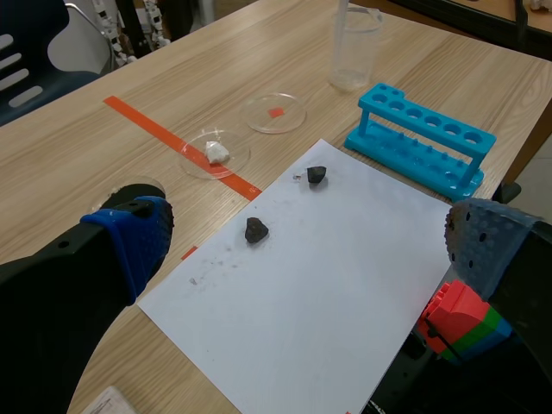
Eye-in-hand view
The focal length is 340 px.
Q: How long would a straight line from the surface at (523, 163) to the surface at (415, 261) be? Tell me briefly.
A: About 0.805 m apart.
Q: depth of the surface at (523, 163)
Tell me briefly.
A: I'd estimate 0.921 m.
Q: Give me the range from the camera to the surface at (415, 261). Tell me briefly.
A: 0.346 m from the camera.
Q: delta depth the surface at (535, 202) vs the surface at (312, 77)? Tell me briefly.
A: 0.543 m behind.
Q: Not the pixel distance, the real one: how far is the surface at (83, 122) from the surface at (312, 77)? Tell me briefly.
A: ~0.362 m
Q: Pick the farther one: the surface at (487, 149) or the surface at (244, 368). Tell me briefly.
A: The surface at (487, 149) is deeper.
